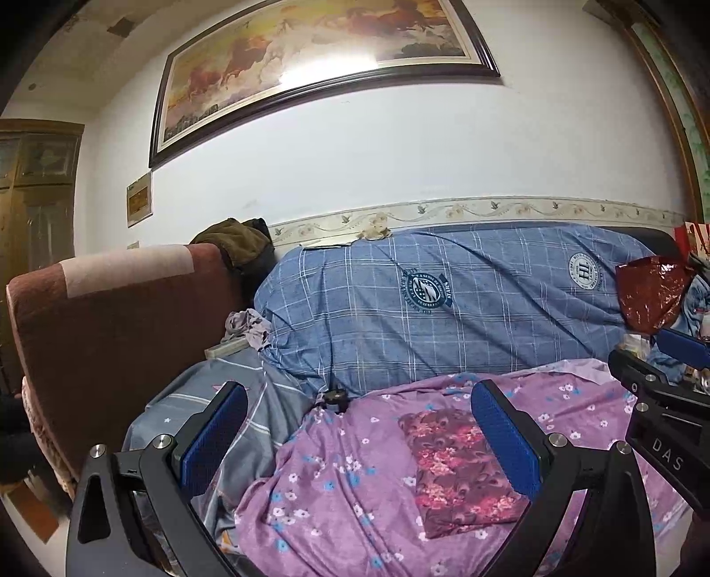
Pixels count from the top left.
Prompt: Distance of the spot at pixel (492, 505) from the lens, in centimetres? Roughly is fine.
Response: The spot at pixel (492, 505) sits about 29 cm away.

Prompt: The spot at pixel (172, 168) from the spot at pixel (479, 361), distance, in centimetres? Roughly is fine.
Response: Best guess: 169 cm.

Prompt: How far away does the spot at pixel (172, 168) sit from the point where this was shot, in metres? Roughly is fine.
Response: 1.12 m from the camera.

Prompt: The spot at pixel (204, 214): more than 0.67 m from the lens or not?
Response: yep

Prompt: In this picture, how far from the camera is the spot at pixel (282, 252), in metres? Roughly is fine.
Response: Approximately 1.11 m.

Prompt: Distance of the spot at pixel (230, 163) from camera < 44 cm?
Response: nope

